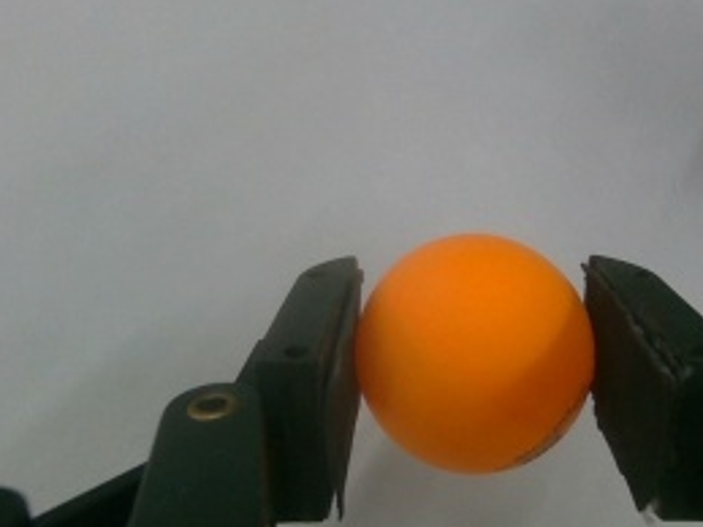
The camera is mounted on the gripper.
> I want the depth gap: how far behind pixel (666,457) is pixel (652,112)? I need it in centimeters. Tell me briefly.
Something like 16.7 cm.
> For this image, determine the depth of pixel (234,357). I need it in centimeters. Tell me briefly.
I'd say 15.5 cm.
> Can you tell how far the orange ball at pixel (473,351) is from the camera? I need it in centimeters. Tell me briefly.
Around 7.6 cm.
